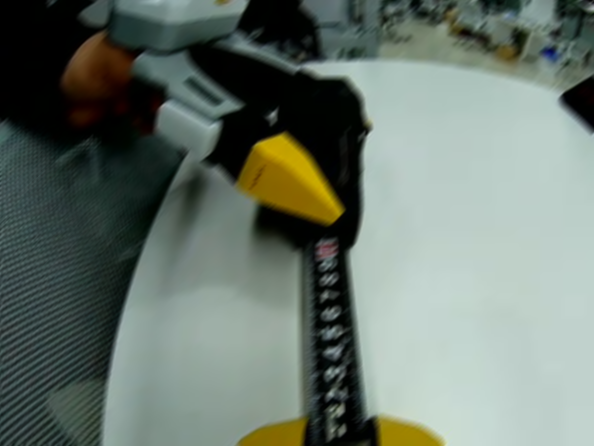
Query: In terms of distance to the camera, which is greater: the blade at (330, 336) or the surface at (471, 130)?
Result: The surface at (471, 130)
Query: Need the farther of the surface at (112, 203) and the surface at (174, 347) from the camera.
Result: The surface at (112, 203)
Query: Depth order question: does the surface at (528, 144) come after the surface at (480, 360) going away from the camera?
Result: Yes
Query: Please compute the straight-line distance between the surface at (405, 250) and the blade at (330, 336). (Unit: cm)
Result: Approx. 7.9 centimeters
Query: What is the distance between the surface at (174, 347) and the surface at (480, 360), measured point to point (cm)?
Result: Approx. 16.9 centimeters
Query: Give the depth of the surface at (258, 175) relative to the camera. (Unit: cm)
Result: Approx. 13.8 centimeters
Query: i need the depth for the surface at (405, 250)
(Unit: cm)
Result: Approx. 17.3 centimeters
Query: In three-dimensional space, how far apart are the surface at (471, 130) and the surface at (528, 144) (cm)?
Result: Approx. 7.2 centimeters
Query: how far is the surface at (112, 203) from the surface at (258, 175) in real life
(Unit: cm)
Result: Approx. 16.5 centimeters
